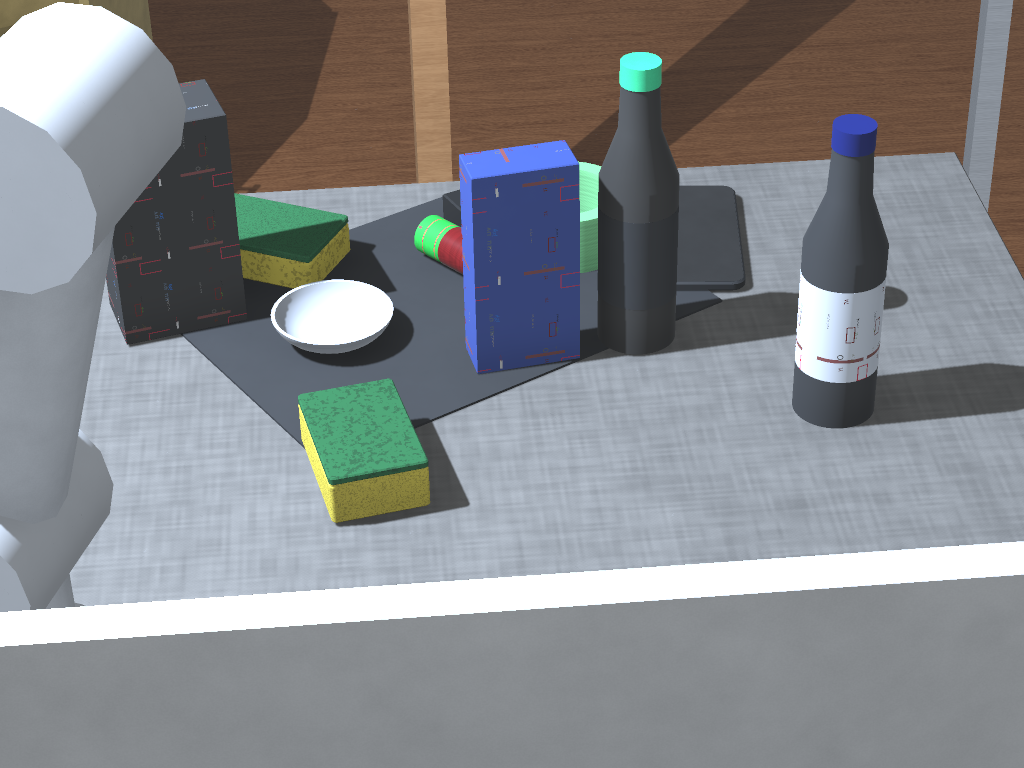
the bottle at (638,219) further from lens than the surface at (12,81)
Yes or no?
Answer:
yes
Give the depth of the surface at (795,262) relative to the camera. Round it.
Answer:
In this image, the depth of the surface at (795,262) is roughly 1.8 m.
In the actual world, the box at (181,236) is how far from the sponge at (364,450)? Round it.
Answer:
Going straight from the box at (181,236) to the sponge at (364,450) covers 0.3 m.
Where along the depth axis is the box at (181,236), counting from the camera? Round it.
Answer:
The estimated depth of the box at (181,236) from the camera is 1.6 m.
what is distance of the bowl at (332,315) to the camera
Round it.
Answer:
Looking through the camera, the bowl at (332,315) is about 1.7 m away.
